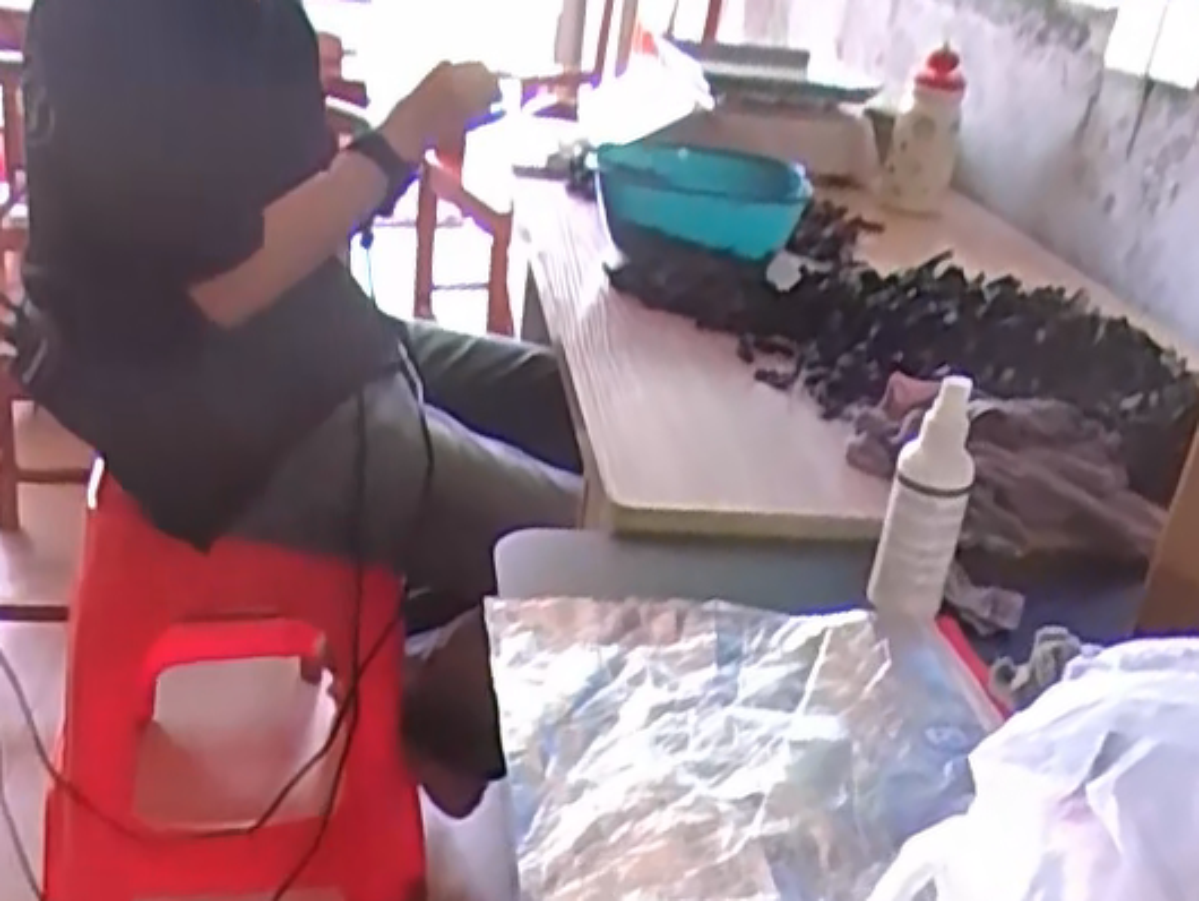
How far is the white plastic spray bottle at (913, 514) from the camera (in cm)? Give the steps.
Edges: (960, 375), (897, 615)
Physical size ≈ 13.0 cm
Apparent size = sqrt((960 - 897)^2 + (615 - 375)^2) = 248 px
Focal length ≈ 1280 px
Depth = focal length * physical size / apparent size = 1280 * 13.0 / 248 = 67.1 cm
